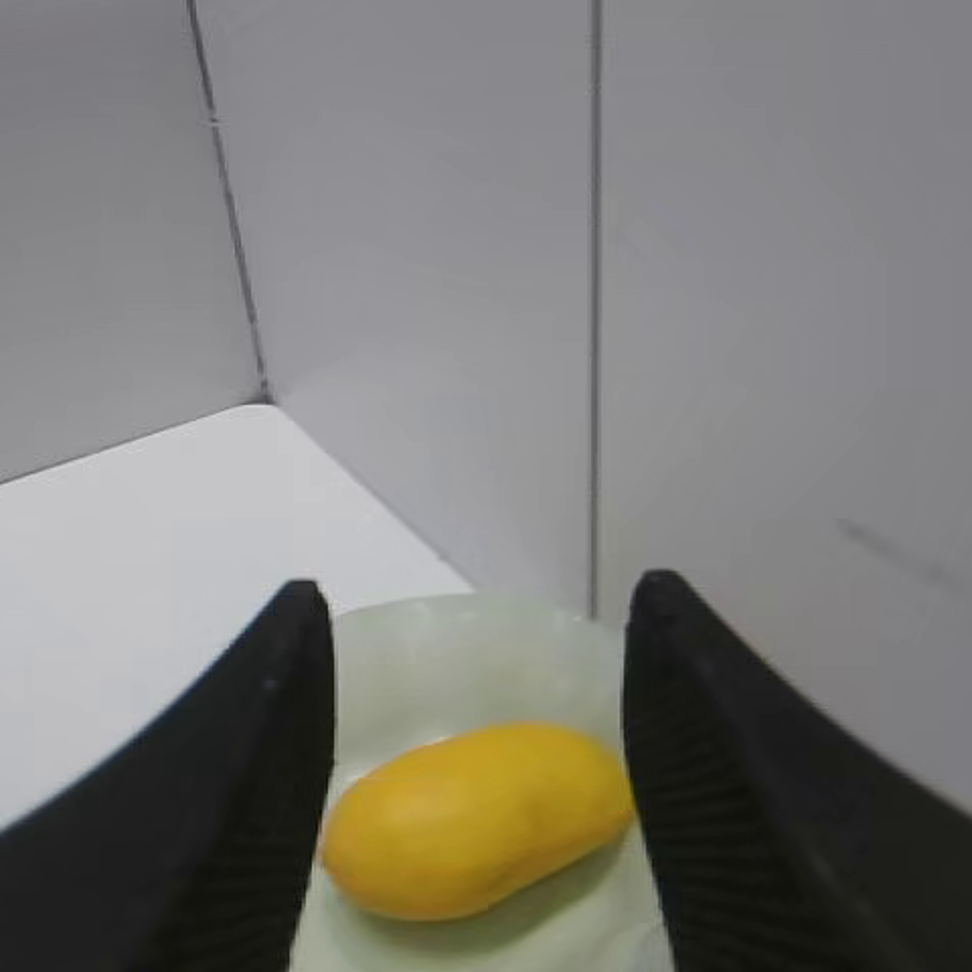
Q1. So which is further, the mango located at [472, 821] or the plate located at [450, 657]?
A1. plate

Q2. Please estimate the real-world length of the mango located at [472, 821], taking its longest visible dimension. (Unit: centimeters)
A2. 11.4

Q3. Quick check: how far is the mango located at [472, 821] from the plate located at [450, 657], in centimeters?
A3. 10.8

